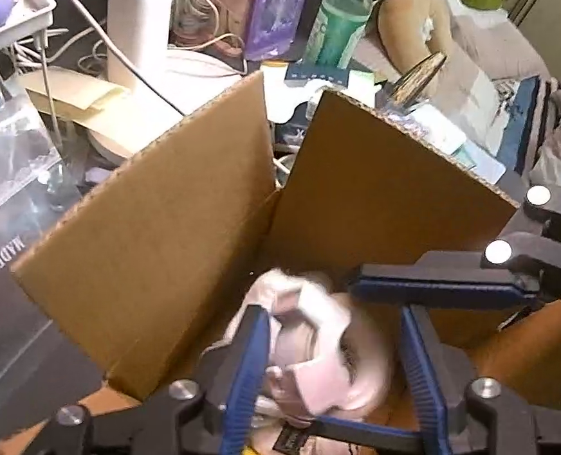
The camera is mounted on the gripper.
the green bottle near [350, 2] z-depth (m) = 0.327
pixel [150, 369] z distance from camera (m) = 0.193
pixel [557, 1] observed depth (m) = 1.662
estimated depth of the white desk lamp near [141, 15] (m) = 0.289
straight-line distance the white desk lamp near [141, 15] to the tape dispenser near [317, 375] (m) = 0.308
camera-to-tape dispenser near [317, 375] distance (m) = 0.182
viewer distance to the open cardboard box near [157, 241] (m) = 0.149
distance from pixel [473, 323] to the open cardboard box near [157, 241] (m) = 0.180
